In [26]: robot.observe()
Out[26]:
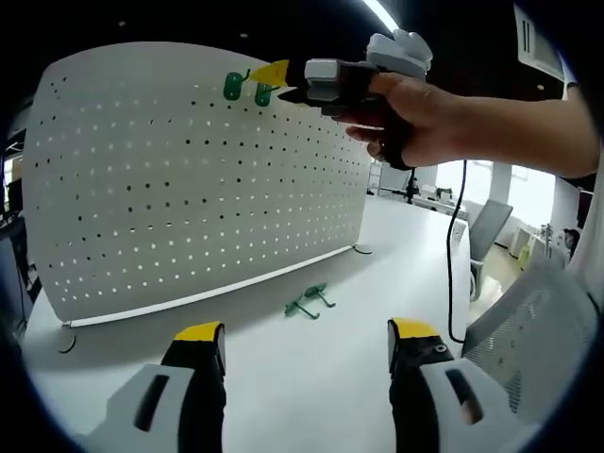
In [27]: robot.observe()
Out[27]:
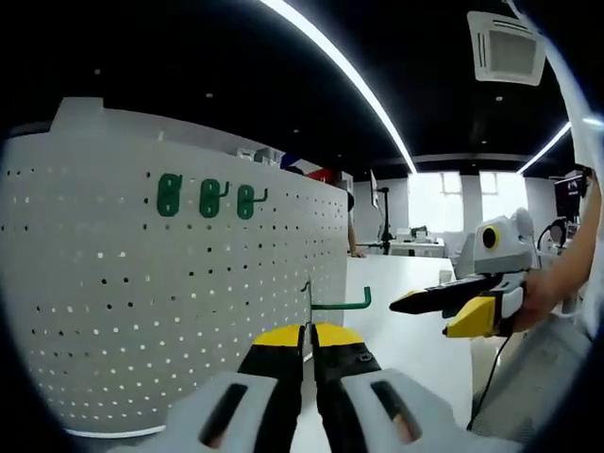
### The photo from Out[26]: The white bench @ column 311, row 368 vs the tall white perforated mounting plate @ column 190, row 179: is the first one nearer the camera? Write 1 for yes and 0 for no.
1

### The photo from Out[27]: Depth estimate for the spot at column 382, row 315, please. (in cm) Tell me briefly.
57.1 cm or so.

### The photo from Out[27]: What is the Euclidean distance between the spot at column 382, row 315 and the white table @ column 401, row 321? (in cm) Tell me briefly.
Roughly 7.3 cm.

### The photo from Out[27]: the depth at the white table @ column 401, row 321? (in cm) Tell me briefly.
Somewhere near 51.1 cm.

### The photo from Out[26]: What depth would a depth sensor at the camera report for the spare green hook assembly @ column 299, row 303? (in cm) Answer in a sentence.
It's 30.0 cm away.

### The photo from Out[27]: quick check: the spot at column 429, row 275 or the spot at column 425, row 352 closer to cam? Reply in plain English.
The spot at column 425, row 352, by the look of it.

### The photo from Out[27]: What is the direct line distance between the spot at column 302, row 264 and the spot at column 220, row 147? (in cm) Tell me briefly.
Around 300.5 cm, point to point.

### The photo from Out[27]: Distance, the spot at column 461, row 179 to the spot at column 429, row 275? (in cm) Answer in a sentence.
My estimate is 518.9 cm.

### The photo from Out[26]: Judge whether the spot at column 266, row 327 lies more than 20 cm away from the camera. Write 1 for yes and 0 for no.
1

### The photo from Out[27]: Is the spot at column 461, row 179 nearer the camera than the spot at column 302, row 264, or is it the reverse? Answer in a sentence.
The spot at column 302, row 264 is nearer.

